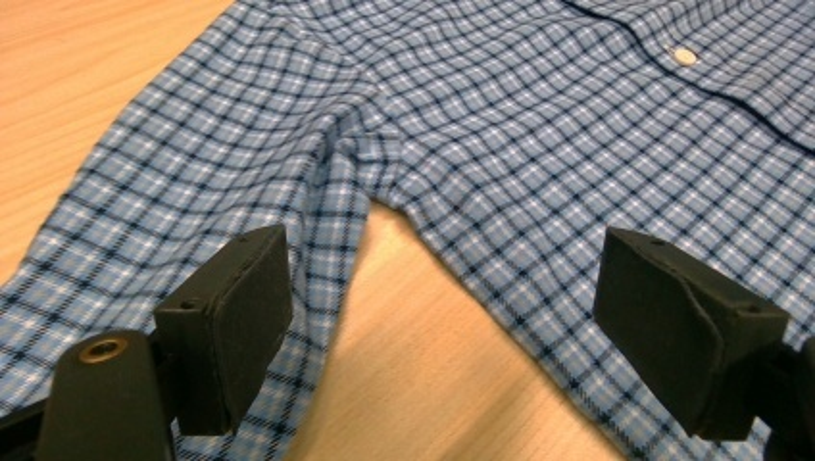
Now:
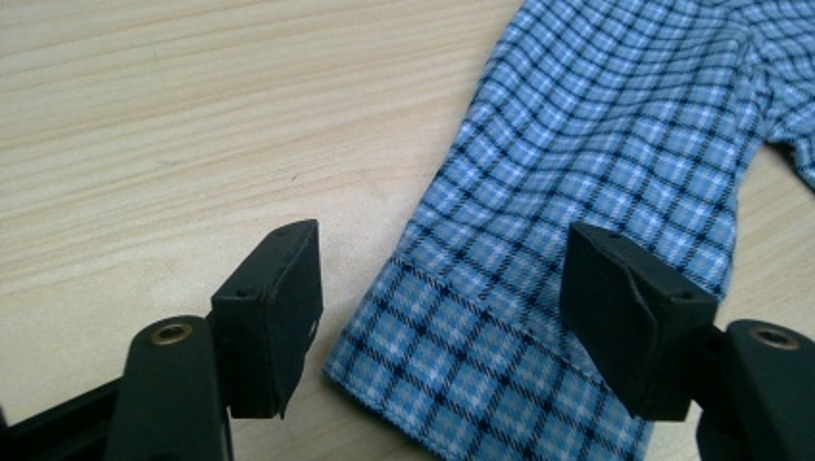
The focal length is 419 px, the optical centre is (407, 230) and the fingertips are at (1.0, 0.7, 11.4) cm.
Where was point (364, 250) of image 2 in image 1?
out of view
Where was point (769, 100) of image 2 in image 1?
[385, 167]
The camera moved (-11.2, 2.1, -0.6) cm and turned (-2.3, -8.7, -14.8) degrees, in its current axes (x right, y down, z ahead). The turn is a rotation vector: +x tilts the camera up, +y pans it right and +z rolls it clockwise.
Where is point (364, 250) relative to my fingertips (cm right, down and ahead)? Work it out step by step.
Match in image 1: out of view, so can't triangulate
Estimated depth: about 12.3 cm
Right of the camera = (x - centre x) * depth / focal length = (364 - 407) * 12.3 / 419 = -1.3 cm
Down from the camera = (y - centre y) * depth / focal length = (250 - 230) * 12.3 / 419 = 0.6 cm
Offset = (right, down, depth) - fingertips = (-1.3, 0.6, 12.3) - (1.0, 0.7, 11.4) = (-2.3, -0.1, 0.9) cm
Would the fingertips close on that exact spot? maybe
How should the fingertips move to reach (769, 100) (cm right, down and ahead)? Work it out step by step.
Match in image 1: (385, 167)
Lens distortion: small
Corrected for the turn = (385, 167) rotated by (2.3, 8.7, 14.8) degrees = (467, 154)
Shift in x = 467 - 769 = -302 px
Pixels from centre = 467 - 407 = 60 px
Depth = (focal length * move right - pixels from centre * move ahead) / shift = (419 * (-11.2) - 60 * (-0.6)) / (-302) = (-4692.8 - (-36)) / (-302) = -4656.8 / (-302) = 15.4 cm
Right of the camera: about 13.5 cm
Down from the camera: about -4.8 cm
Offset = (right, down, depth) - fingertips = (13.5, -4.8, 15.4) - (1.0, 0.7, 11.4) = (12.5, -5.5, 4.0) cm
Would the fingertips close on that exact spot? no
